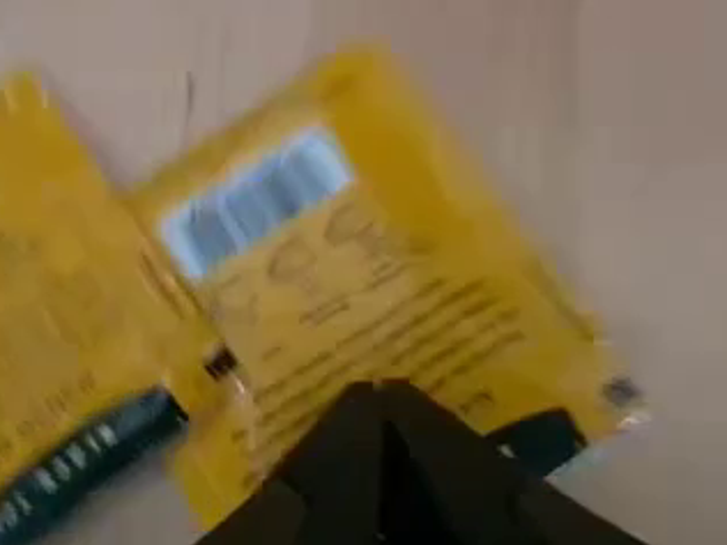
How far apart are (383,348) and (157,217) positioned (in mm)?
44

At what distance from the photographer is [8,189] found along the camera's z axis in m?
0.125

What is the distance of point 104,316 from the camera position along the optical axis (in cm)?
11.7

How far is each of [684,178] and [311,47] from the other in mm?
66

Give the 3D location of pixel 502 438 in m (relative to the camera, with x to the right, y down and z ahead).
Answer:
(0.020, 0.024, 0.111)

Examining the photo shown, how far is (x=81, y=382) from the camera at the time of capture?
0.114 m

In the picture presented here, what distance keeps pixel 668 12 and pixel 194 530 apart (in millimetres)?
115

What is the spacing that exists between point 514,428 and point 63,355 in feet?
0.232

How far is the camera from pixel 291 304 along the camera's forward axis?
0.386ft

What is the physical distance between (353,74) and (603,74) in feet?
0.137

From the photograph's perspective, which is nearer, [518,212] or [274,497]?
[274,497]

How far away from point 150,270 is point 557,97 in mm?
73

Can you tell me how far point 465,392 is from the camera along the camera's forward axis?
112 mm

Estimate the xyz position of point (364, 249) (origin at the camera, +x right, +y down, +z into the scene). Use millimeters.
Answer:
(0, -4, 120)

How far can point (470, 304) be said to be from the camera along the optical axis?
11.6 centimetres

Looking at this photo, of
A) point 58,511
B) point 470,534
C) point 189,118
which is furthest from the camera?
point 189,118

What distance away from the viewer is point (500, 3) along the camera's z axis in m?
0.133

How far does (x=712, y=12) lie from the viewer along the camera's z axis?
0.130 meters

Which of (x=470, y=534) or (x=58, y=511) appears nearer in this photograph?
(x=470, y=534)

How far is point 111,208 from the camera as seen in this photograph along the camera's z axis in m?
0.123

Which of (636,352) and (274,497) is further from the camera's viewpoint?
(636,352)

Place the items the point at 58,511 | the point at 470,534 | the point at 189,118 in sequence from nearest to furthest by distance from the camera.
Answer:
the point at 470,534, the point at 58,511, the point at 189,118

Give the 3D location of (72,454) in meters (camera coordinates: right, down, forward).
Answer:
(-0.045, 0.028, 0.111)
